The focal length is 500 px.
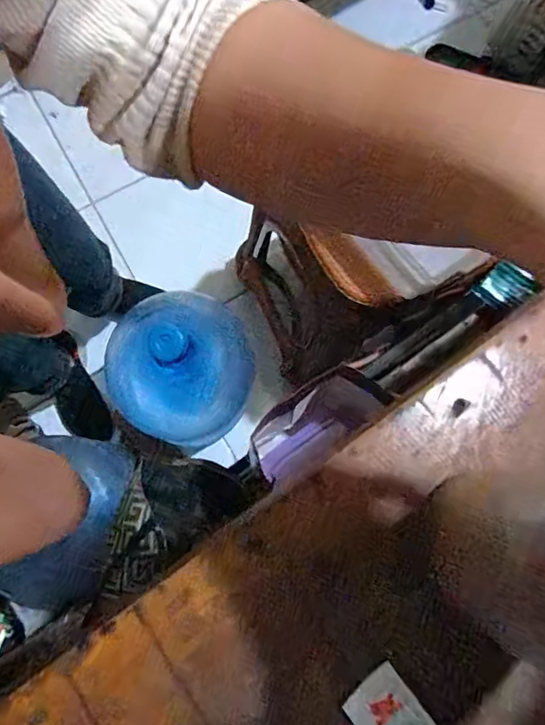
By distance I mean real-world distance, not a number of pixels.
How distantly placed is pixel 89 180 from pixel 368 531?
4.167ft

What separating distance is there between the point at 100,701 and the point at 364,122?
0.301 metres

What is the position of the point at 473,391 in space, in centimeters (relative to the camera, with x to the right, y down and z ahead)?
(12.0, 1.8, 31.9)

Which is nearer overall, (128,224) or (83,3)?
(83,3)

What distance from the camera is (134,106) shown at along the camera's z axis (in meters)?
0.226

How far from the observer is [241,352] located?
0.995 m

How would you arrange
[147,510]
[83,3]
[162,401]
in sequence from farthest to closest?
[162,401]
[147,510]
[83,3]

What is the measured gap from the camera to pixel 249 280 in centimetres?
114.1

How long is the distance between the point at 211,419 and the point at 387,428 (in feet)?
2.333

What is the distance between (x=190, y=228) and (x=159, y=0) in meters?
1.164

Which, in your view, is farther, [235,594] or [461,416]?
[461,416]

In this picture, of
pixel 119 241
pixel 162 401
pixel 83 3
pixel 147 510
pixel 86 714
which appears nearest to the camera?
pixel 83 3

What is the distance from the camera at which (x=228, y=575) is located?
0.285 meters

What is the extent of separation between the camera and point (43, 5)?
7.40 inches

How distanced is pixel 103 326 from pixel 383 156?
3.792 ft

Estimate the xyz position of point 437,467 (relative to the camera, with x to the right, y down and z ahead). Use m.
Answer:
(0.095, 0.062, 0.305)

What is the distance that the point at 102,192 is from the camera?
1.304 meters

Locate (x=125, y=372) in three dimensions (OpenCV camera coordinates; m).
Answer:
(-0.300, 0.019, 0.995)

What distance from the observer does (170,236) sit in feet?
4.360

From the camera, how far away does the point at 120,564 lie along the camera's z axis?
1.787 ft

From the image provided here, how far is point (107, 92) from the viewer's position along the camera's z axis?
0.218 metres

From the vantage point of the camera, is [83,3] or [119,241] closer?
[83,3]

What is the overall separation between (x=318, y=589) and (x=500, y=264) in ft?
1.997
